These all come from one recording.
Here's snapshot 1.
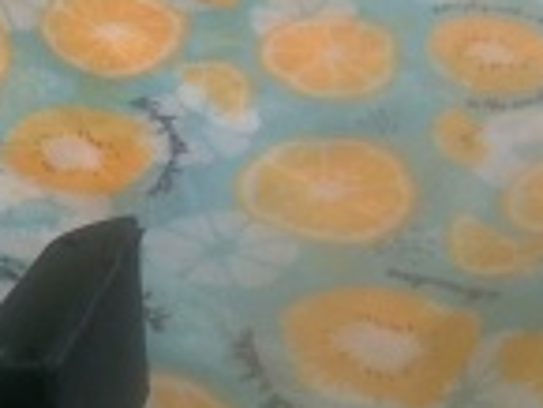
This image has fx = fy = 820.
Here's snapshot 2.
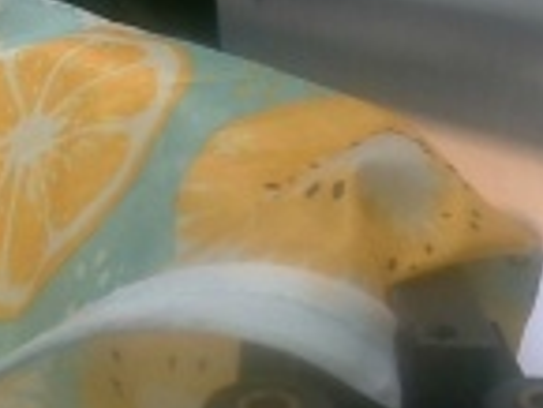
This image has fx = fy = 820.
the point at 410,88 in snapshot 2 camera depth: 163.5 cm
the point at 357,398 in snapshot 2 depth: 8.3 cm
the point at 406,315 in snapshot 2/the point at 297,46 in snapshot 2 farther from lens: the point at 297,46 in snapshot 2
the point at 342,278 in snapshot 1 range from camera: 22.1 cm
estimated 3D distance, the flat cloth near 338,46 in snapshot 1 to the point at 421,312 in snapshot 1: 12.4 cm
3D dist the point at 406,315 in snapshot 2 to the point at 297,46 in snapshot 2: 173.5 cm
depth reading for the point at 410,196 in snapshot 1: 24.6 cm
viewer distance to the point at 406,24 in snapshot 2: 181.7 cm
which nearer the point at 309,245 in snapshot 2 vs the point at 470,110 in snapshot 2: the point at 309,245 in snapshot 2
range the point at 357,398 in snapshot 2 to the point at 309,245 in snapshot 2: 2.3 cm
